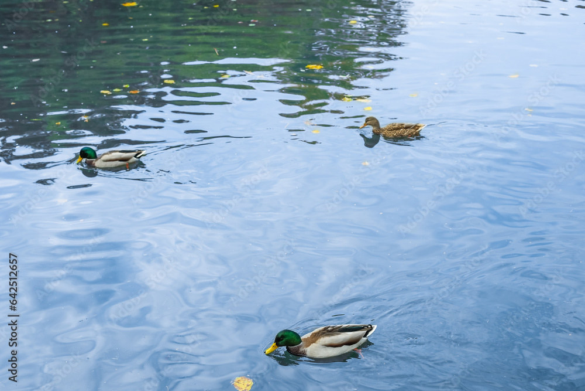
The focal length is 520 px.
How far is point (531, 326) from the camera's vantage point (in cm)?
507

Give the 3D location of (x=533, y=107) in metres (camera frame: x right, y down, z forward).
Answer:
(4.47, -1.63, 9.68)

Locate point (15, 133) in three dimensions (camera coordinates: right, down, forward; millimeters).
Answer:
(-4884, -1083, 9188)

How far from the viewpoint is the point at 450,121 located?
9.13m

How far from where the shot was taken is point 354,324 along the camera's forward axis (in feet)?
16.3

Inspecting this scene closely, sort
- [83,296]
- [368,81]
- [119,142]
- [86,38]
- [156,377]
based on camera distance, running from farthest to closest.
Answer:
[86,38] → [368,81] → [119,142] → [83,296] → [156,377]

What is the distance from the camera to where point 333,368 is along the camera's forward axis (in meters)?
4.80

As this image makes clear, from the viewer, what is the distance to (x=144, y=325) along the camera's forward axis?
528cm

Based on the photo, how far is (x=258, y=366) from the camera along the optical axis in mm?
4789

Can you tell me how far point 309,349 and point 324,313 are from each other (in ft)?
1.98

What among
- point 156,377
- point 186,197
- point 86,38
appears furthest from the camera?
point 86,38

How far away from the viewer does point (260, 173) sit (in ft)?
25.8

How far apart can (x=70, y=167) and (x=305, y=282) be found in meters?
4.55

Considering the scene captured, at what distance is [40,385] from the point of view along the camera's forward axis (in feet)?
15.2

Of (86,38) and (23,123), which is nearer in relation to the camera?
(23,123)

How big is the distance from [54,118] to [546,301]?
870cm

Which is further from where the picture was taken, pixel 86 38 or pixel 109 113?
pixel 86 38

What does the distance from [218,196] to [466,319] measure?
3719 mm

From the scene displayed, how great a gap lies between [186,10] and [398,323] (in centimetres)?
1421

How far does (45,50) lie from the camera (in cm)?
1330

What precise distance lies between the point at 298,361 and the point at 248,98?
6.54 meters

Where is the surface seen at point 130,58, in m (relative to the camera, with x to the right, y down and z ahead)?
(-3.91, -3.28, 12.55)

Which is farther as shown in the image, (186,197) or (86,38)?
(86,38)
